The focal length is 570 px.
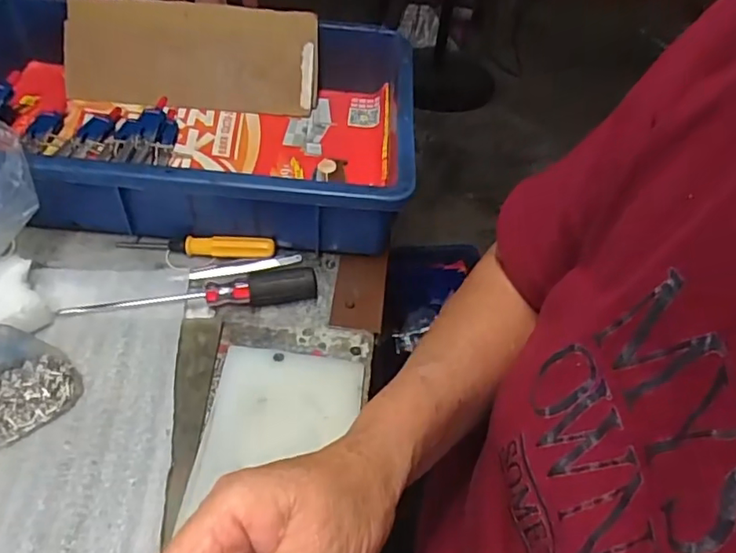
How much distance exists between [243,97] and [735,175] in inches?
20.77

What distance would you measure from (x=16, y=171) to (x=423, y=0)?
2102mm

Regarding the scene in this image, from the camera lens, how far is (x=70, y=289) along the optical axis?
41.2 cm

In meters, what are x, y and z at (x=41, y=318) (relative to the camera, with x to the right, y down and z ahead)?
(-0.217, 0.028, 0.379)

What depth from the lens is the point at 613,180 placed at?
24.0 centimetres

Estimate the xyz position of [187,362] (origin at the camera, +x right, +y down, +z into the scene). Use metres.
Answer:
(-0.122, 0.058, 0.385)

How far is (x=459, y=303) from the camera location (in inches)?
13.84

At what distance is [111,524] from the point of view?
0.303 metres

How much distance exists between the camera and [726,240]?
0.605ft

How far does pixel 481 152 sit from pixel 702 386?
67.17 inches

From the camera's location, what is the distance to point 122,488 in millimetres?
317

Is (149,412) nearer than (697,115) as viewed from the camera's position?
No

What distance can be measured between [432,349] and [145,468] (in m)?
0.177

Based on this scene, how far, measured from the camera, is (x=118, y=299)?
1.332ft

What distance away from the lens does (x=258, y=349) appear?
387mm

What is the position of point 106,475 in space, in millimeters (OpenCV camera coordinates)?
(-148, 112, 322)

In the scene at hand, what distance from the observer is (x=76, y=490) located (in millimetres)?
315

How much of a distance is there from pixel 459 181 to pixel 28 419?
1.523 meters

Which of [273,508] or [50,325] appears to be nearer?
[273,508]

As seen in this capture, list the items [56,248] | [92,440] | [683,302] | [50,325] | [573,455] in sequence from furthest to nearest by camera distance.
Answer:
1. [56,248]
2. [50,325]
3. [92,440]
4. [573,455]
5. [683,302]

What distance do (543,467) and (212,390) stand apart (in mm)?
221

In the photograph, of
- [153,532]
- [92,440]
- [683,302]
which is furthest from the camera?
[92,440]

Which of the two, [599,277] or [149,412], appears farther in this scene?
[149,412]
